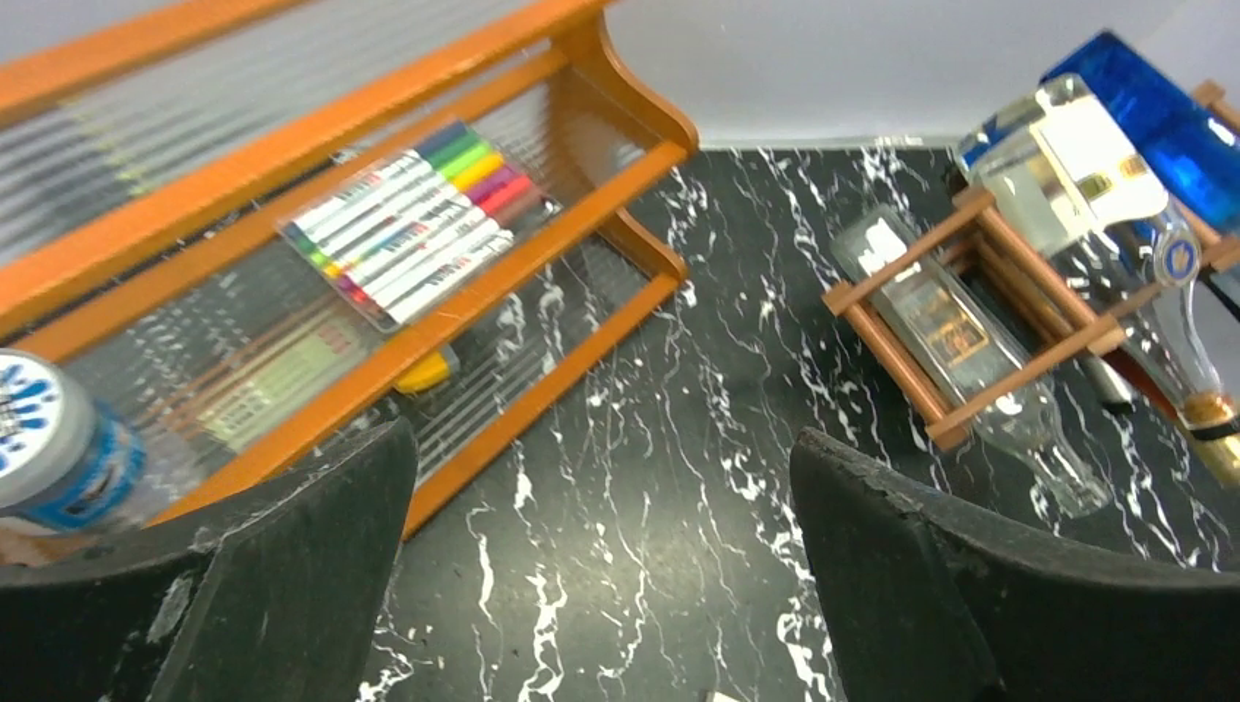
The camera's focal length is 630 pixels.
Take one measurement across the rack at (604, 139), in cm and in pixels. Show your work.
Actual span ≈ 38.8 cm
Edge pixels: (163, 429), (616, 59)
Apparent span = √((616 - 163)² + (429 - 59)²) = 585 px
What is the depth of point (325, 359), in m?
0.359
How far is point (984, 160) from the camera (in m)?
0.432
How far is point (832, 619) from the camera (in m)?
0.121
